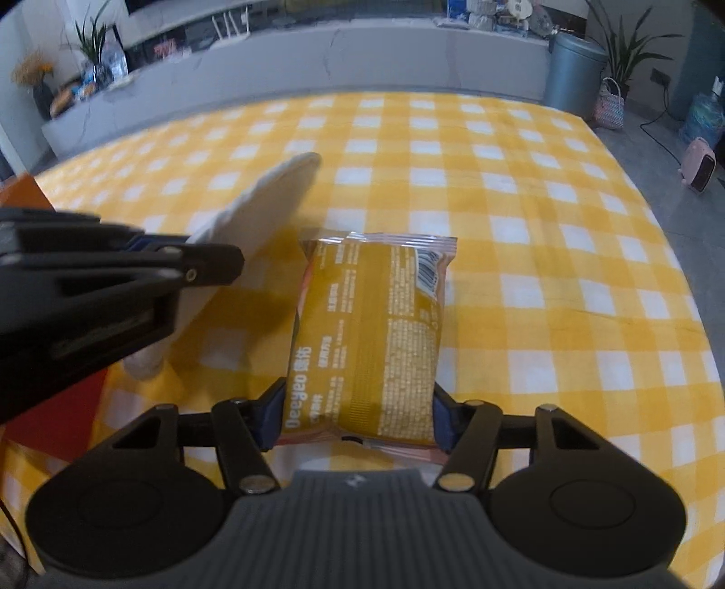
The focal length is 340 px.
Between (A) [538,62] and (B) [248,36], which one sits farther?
(B) [248,36]

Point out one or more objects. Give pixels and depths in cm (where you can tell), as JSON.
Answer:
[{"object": "packet", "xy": [369, 335], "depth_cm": 12.6}, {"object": "grey bin", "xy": [572, 74], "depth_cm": 90.5}, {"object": "orange box", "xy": [23, 192]}]

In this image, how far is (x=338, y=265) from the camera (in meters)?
0.140

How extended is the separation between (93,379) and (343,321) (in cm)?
18.3

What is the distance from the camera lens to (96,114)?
4.371 ft

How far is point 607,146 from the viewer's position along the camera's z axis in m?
1.013

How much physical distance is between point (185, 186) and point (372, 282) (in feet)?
0.868

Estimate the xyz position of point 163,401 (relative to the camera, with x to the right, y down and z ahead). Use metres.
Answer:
(-0.120, 0.059, 0.180)

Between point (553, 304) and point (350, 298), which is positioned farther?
point (553, 304)

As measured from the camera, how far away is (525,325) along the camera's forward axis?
0.620 feet

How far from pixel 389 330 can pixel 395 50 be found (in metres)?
1.503

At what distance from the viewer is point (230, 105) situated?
135.0cm

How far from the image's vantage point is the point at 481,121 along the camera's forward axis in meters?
0.324

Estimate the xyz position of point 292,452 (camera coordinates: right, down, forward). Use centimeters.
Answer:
(-3.3, 7.4, 16.0)

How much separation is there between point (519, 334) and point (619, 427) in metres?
0.089

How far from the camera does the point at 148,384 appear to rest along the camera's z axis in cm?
18.6

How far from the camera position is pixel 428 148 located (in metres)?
0.293

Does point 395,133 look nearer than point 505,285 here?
No
